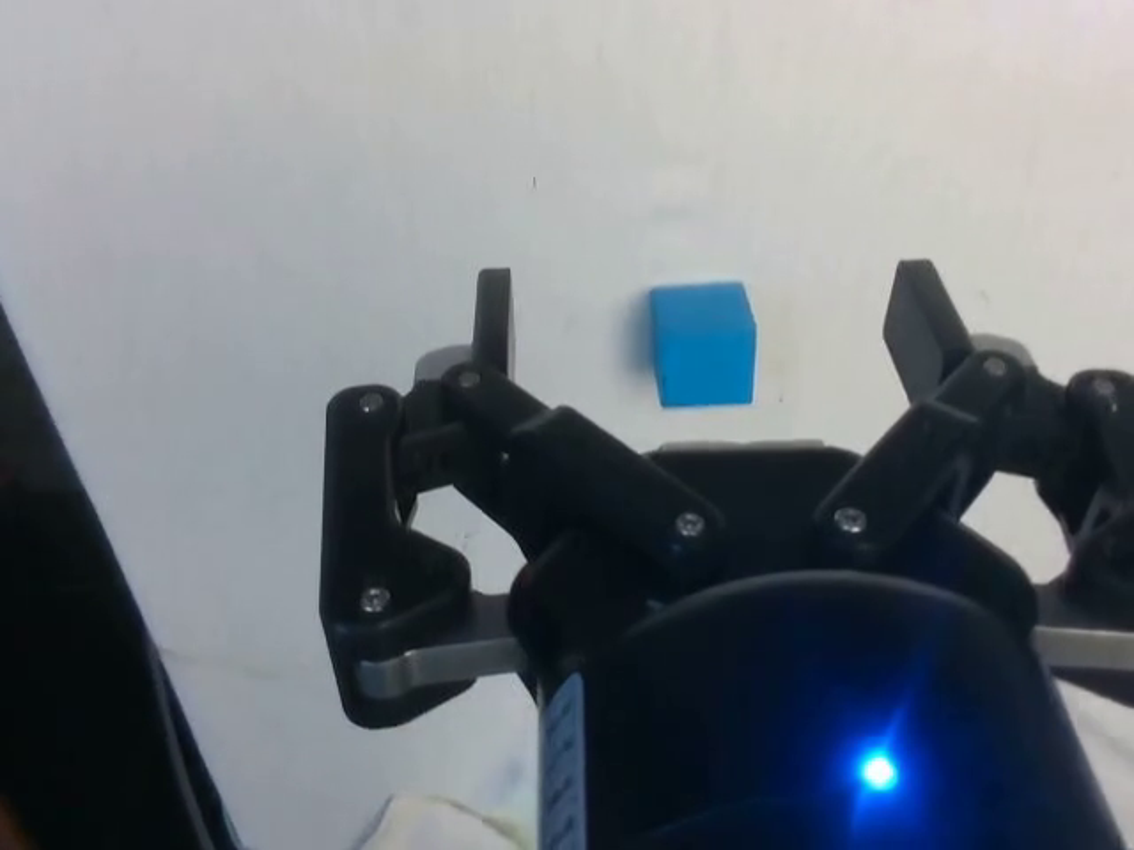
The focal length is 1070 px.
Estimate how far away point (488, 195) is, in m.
0.552
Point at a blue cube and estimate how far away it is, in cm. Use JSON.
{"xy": [704, 346], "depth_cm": 55.8}
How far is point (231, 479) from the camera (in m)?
0.662
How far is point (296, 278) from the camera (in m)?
0.579
